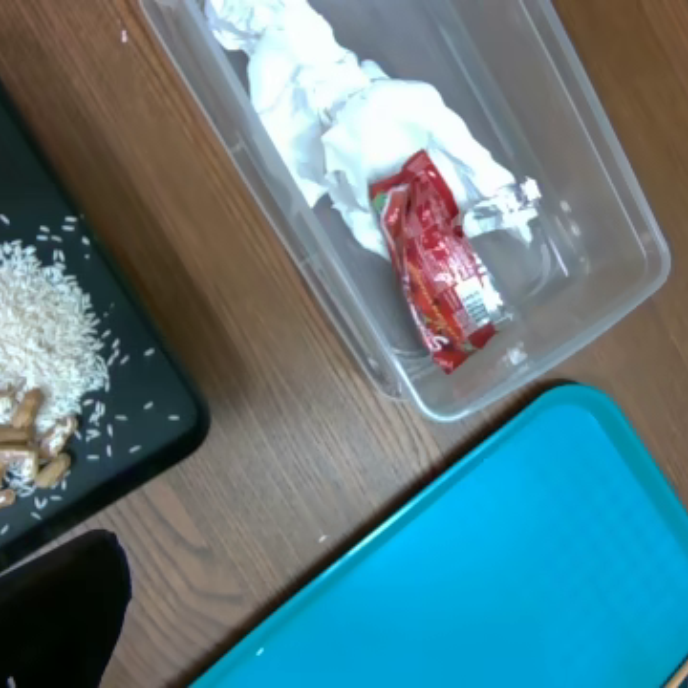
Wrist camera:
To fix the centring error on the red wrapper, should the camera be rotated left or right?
Right
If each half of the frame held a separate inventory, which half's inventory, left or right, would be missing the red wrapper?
Left
